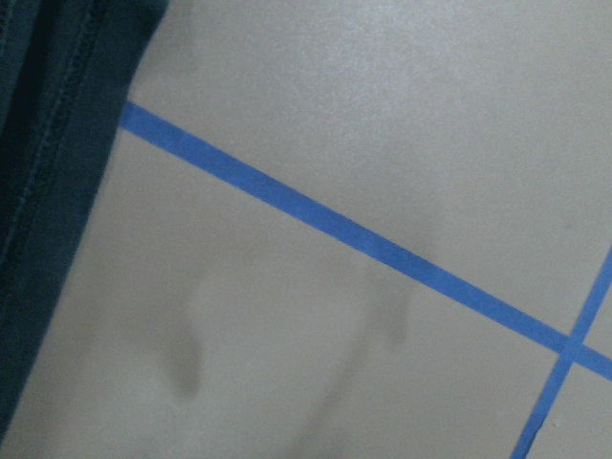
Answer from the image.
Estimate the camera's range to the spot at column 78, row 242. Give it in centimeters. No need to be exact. 16 centimeters
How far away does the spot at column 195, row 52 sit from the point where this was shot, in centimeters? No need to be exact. 16 centimeters
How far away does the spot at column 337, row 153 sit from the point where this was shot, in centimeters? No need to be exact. 18 centimeters
